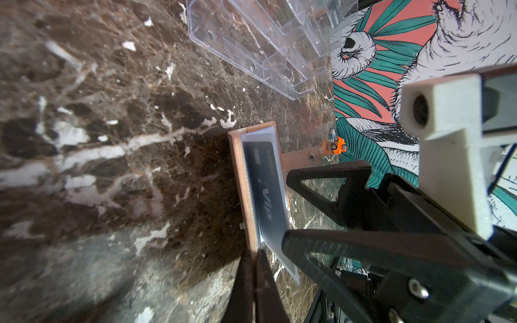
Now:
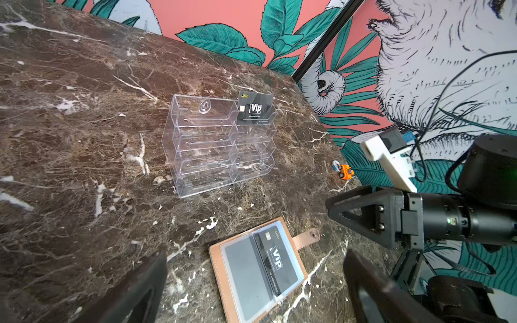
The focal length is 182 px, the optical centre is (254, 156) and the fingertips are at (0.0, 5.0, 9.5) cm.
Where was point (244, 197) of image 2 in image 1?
[269, 112]
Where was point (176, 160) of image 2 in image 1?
out of view
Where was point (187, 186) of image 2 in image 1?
[207, 28]
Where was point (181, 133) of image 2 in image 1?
out of view
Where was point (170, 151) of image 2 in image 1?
out of view
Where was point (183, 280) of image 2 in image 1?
[166, 194]
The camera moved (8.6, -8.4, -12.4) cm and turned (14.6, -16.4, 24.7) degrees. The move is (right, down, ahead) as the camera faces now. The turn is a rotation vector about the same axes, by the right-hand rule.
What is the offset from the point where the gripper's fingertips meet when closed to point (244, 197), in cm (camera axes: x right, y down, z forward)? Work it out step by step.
Same point in image 1: (269, 112)
Lens distortion: small
Corrected for the turn = (269, 112) rotated by (-14.6, 16.4, -24.7) degrees = (311, 143)
Disparity in x = 311 - 244 = 67 px
Pixels from centre = 311 - 254 = 57 px
Depth = (focal length * move right - pixels from centre * move ahead) / disparity = (182 * 8.6 - 57 * (-12.4)) / 67 = (1565.2 - (-706.8)) / 67 = 2272 / 67 = 33.9 cm
Right of the camera ~ -1.8 cm
Down from the camera ~ 7.2 cm
Offset = (right, down, depth) - fingertips = (-1.8, 7.2, 33.9) - (0.0, 5.0, 9.5) = (-1.8, 2.2, 24.4) cm
Between the fingers? no
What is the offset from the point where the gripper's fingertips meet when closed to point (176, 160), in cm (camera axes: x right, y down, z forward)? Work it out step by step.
Same point in image 1: out of view, so can't triangulate
Depth ~ 26.6 cm
Right of the camera = (x - centre x) * depth / focal length = (176 - 254) * 26.6 / 182 = -11.4 cm
Down from the camera = (y - centre y) * depth / focal length = (160 - 156) * 26.6 / 182 = 0.6 cm
Offset = (right, down, depth) - fingertips = (-11.4, 0.6, 26.6) - (0.0, 5.0, 9.5) = (-11.4, -4.4, 17.1) cm
Between the fingers? no
